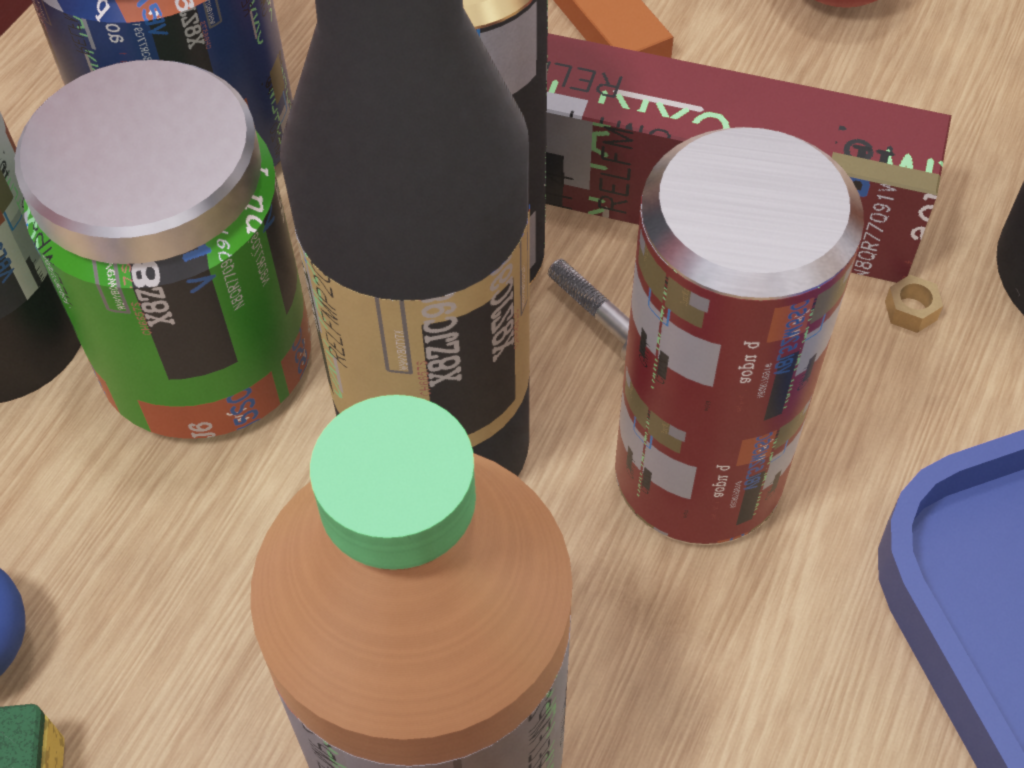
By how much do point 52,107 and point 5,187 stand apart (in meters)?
0.03

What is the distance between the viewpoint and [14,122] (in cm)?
53.3

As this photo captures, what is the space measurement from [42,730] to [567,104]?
0.25m

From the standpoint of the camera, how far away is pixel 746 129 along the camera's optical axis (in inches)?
13.61

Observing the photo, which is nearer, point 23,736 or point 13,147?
point 23,736

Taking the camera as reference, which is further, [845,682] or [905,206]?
[905,206]

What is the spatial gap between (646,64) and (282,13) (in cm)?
16.7

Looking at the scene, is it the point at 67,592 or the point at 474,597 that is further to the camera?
the point at 67,592

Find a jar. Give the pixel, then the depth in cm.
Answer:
(167,245), 37.5 cm

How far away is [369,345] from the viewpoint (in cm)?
36.2

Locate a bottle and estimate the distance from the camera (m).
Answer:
(415, 601), 0.268 m

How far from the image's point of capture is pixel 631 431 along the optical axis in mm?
403

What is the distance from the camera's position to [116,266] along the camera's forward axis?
0.38 metres

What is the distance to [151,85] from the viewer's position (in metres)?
0.40

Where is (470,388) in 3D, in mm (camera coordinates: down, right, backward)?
(1, -11, -381)

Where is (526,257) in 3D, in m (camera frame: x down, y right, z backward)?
(-0.033, 0.004, -0.365)

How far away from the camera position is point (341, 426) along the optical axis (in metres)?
0.26

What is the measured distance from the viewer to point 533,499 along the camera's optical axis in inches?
12.05

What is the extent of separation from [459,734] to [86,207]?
0.18 m
